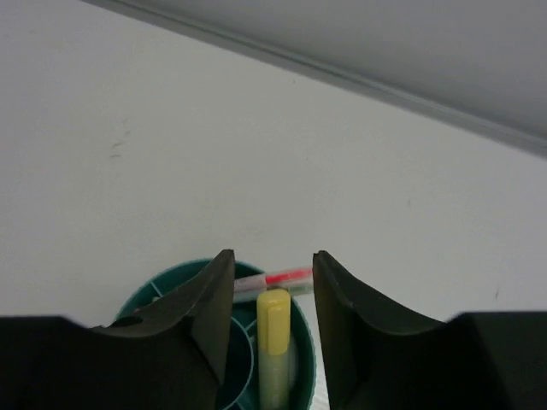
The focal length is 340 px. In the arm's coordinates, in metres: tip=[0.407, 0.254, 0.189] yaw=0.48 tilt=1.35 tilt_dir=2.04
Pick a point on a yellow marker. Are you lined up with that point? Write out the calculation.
Yellow marker: at (272, 302)
Where the gripper would land if lowered vertically: (269, 305)
Error right in the picture ~ 0.001 m
Error up in the picture ~ 0.002 m
Picture right, in the arm's axes = (cos(yaw), sin(yaw)) = (cos(0.48), sin(0.48)) = (0.887, 0.462)
Picture up, in the arm's axes = (-sin(yaw), cos(yaw)) = (-0.462, 0.887)
Move = error right * picture right + error up * picture up = 0.001 * (0.887, 0.462) + 0.002 * (-0.462, 0.887) = (0.000, 0.002) m
Target = tip + move = (0.407, 0.254) + (0.000, 0.002) = (0.407, 0.256) m
Length of the move = sqrt(0.000**2 + 0.002**2) = 0.002 m
Lined up (within 0.02 m)? 0.002 < 0.02, so yes
